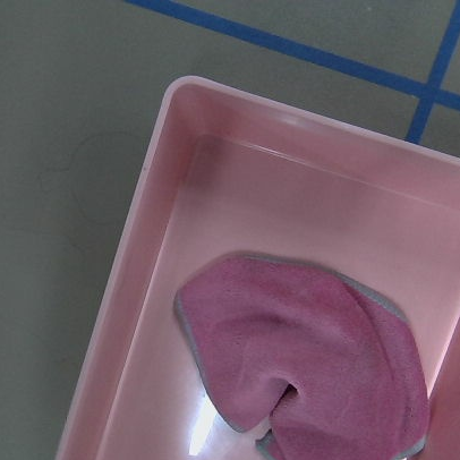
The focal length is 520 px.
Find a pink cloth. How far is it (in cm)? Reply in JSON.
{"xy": [298, 346], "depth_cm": 34.1}
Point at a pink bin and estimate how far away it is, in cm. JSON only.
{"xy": [453, 237], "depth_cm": 37.5}
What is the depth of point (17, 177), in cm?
39.4
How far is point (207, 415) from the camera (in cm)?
39.7
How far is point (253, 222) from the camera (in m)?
0.384
